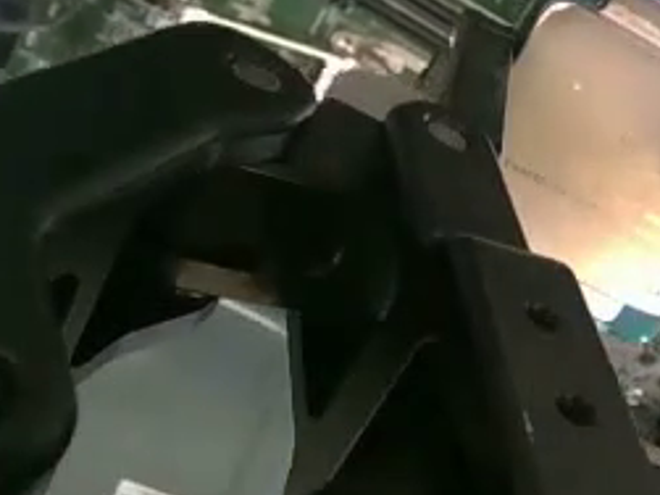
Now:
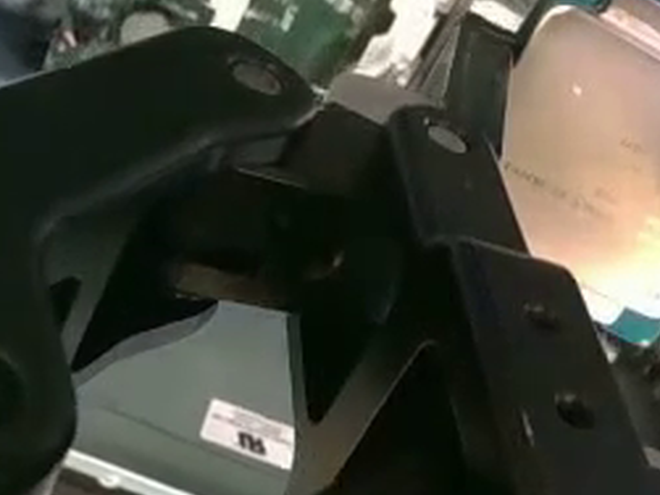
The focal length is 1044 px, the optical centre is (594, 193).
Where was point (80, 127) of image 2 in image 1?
on the gripper
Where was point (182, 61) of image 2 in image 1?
on the gripper
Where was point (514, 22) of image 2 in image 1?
hidden
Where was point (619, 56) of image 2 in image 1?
moved
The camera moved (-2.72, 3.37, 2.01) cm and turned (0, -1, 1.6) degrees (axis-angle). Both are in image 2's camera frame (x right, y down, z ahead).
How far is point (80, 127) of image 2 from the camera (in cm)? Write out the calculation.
In image 1: it moves with the camera, so can't triangulate
Estimated depth ≈ 8.6 cm
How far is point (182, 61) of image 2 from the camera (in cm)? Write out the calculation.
In image 1: it moves with the camera, so can't triangulate
Estimated depth ≈ 10.1 cm
